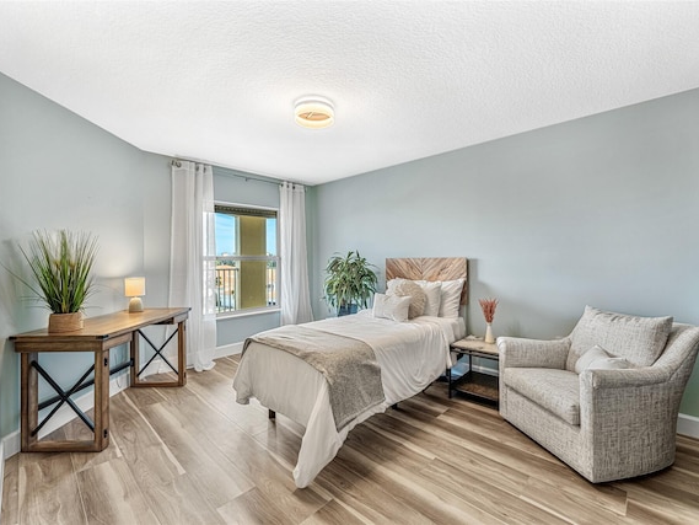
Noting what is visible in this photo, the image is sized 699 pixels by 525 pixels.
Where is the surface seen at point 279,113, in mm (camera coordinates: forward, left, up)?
(2697, 584, 1234)

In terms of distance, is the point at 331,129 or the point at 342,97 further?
the point at 331,129

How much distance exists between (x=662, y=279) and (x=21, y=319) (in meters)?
4.74

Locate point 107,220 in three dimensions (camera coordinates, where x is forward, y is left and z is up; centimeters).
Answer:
(307, 231, 40)

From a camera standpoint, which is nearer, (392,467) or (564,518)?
(564,518)

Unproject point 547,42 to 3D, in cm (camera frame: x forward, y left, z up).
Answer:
(186, -112, 124)

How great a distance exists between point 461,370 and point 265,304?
2.93m

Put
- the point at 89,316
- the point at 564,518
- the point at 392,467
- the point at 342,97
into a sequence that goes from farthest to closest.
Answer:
the point at 89,316
the point at 342,97
the point at 392,467
the point at 564,518

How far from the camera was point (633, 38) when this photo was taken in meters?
1.85

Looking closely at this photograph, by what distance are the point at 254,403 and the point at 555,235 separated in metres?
3.16

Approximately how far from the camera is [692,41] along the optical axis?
1.88m

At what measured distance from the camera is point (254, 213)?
483 centimetres

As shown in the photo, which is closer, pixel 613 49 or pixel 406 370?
pixel 613 49

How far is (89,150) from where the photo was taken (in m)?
2.87

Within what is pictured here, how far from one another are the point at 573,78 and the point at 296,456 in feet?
10.4

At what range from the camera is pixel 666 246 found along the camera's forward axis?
252cm

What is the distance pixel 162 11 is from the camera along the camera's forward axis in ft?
5.20

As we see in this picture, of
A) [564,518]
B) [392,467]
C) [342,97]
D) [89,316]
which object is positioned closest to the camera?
[564,518]

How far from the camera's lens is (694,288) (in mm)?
2416

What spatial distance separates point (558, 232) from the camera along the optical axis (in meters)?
3.03

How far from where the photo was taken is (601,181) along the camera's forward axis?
2803mm

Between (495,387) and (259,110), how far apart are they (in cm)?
321

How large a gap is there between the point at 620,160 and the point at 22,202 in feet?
15.2
